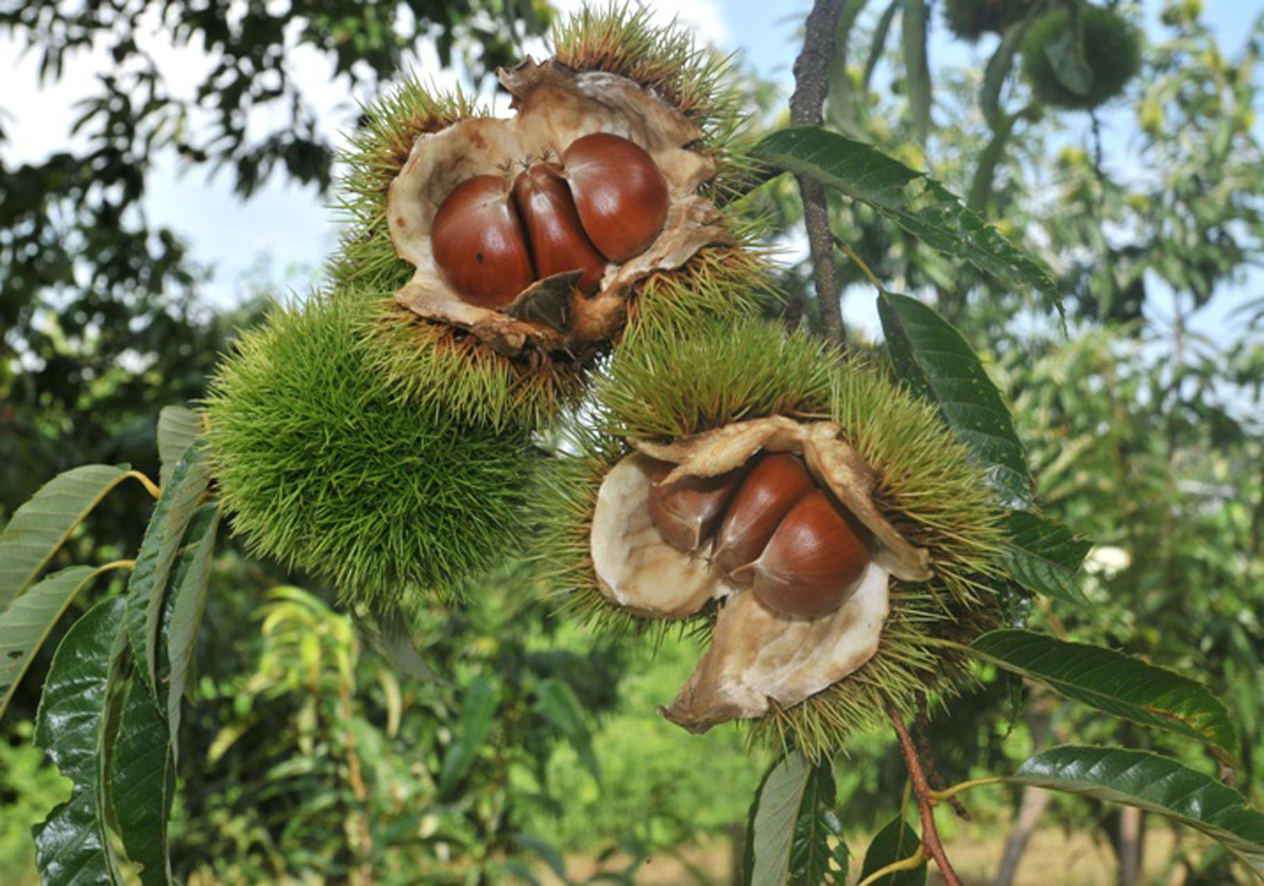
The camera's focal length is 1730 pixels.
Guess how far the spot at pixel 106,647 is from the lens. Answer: around 40.2cm
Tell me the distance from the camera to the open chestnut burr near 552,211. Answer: around 37.9cm
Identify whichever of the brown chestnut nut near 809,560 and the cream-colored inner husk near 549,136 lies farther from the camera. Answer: the cream-colored inner husk
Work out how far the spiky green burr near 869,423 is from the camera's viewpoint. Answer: around 34.4cm
